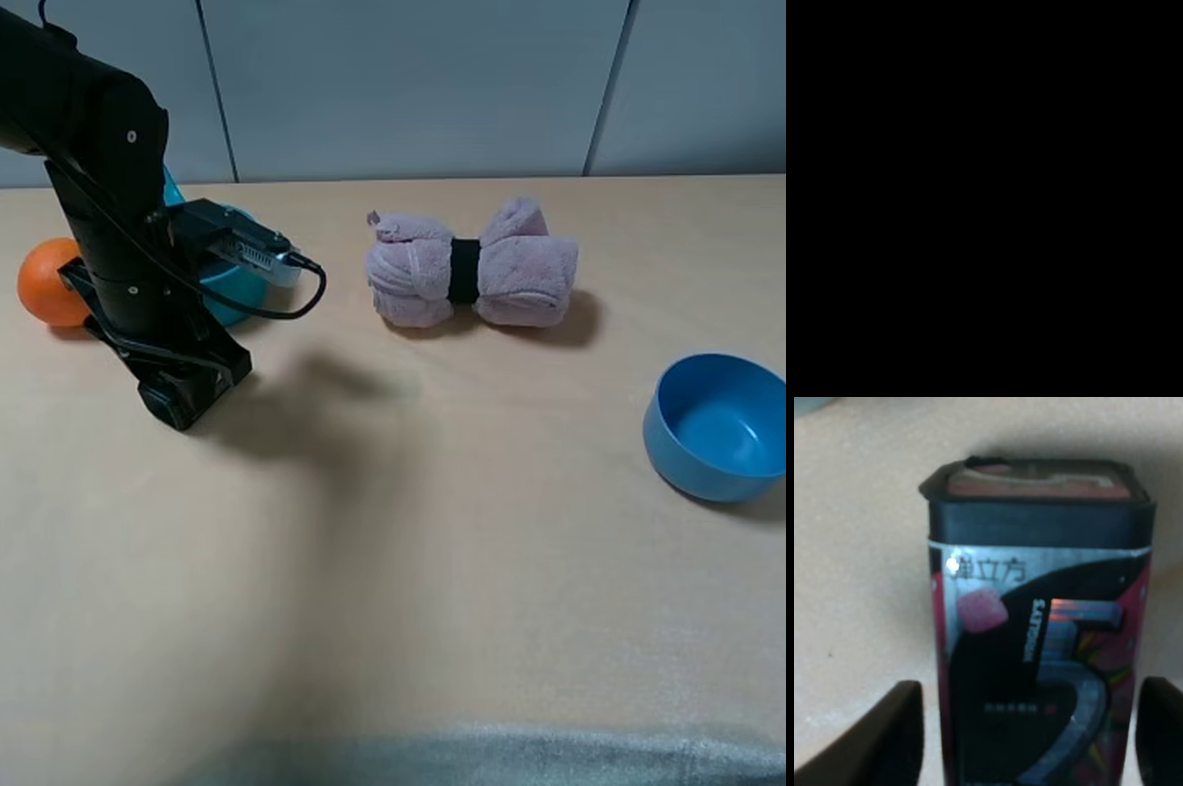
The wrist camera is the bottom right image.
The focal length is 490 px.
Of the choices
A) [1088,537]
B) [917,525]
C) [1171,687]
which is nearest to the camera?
[1088,537]

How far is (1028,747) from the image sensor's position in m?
0.108

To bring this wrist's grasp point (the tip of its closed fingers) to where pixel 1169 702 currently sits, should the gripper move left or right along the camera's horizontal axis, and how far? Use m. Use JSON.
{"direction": "right", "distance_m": 0.029}

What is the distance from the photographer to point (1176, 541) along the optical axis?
0.131 metres

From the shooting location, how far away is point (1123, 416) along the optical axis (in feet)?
0.392

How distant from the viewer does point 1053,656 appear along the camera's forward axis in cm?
9.9

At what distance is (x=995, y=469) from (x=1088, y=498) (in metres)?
0.032

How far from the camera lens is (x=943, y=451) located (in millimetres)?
127

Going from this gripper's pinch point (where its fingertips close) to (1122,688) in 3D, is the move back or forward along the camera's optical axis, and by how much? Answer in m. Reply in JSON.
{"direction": "back", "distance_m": 0.022}

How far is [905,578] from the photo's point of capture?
0.143 metres

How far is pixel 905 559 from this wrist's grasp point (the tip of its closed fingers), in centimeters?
5.5

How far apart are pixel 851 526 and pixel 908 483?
21 mm

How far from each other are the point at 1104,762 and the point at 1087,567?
4.6cm

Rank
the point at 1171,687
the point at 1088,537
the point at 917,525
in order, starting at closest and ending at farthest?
the point at 1088,537, the point at 1171,687, the point at 917,525

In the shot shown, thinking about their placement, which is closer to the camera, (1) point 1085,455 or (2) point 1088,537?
(2) point 1088,537

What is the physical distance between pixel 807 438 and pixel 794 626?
2.22 inches

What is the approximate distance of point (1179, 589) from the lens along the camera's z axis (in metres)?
0.136

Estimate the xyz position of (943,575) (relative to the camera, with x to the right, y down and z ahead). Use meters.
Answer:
(-0.009, -0.003, 0.095)

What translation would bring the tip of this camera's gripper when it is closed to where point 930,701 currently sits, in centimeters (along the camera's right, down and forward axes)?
(-2.8, 0.5, 3.7)

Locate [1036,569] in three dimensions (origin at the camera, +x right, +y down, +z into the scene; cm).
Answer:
(0.9, -0.4, 9.2)

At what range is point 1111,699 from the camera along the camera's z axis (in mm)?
102

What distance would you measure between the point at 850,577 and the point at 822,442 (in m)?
0.037

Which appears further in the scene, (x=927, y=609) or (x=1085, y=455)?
(x=927, y=609)

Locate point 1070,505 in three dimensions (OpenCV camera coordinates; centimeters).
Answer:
(1.4, -1.5, 8.7)

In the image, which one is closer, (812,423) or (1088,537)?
(1088,537)

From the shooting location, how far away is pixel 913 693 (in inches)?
4.48

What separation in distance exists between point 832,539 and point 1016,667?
0.070 meters
